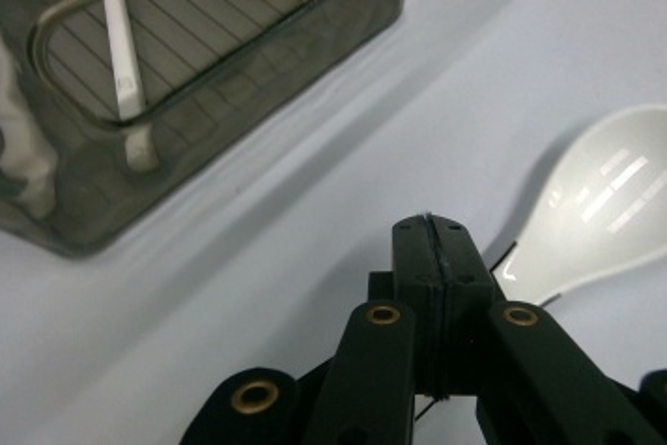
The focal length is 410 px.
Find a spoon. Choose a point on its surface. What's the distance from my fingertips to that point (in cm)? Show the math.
Where the fingertips would meet: at (427, 247), depth ≈ 11.2 cm
Spoon: at (636, 187), depth ≈ 12.5 cm
Forward = object depth − fingertip depth = 12.5 − 11.2 = 1.3 cm
Right of the fingertips ≈ 6.6 cm
Down from the fingertips ≈ -1.8 cm
Straight-line distance = √(forward² + right² + down²) = √(1.3² + 6.6² + (-1.8)²) = 7.0 cm
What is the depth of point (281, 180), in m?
0.14
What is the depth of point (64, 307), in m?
0.12
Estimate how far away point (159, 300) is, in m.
0.12
